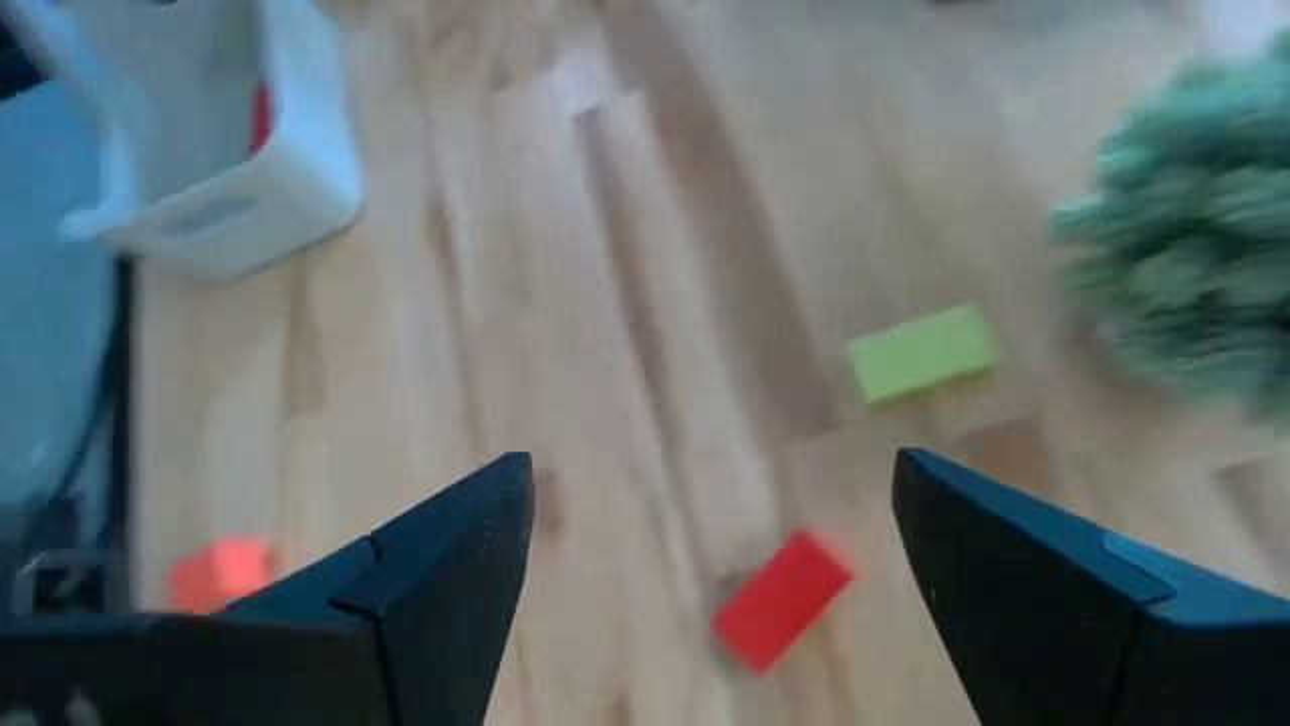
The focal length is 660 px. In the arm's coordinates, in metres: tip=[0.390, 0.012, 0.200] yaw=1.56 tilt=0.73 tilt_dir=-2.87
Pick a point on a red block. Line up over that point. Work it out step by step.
Red block: pixel (781, 597)
Spot straight below the gripper: (792, 549)
Gap right in the image ~ -0.006 m
Gap up in the image ~ -0.020 m
Image right, in the arm's axes = (cos(yaw), sin(yaw)) = (cos(1.56), sin(1.56)) = (0.011, 1.000)
Image up, in the arm's axes = (-sin(yaw), cos(yaw)) = (-1.000, 0.011)
Move = gap right * image right + gap up * image up = -0.006 * (0.011, 1.000) + (-0.020) * (-1.000, 0.011) = (0.020, -0.006) m
New position = tip + move = (0.390, 0.012) + (0.020, -0.006) = (0.410, 0.006) m
Distance to move = sqrt(0.020**2 + (-0.006)**2) = 0.021 m
Already lined up (within 0.02 m)? 0.021 >= 0.02, so no
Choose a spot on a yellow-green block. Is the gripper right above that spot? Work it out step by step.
Yellow-green block: pixel (938, 349)
Spot straight below the gripper: (792, 549)
Gap right in the image ~ 0.071 m
Gap up in the image ~ 0.087 m
Image right, in the arm's axes = (cos(yaw), sin(yaw)) = (cos(1.56), sin(1.56)) = (0.011, 1.000)
Image up, in the arm's axes = (-sin(yaw), cos(yaw)) = (-1.000, 0.011)
Move = gap right * image right + gap up * image up = 0.071 * (0.011, 1.000) + 0.087 * (-1.000, 0.011) = (-0.086, 0.072) m
New position = tip + move = (0.390, 0.012) + (-0.086, 0.072) = (0.304, 0.084) m
Distance to move = sqrt((-0.086)**2 + 0.072**2) = 0.112 m
Lined up (within 0.02 m)? 0.112 >= 0.02, so no
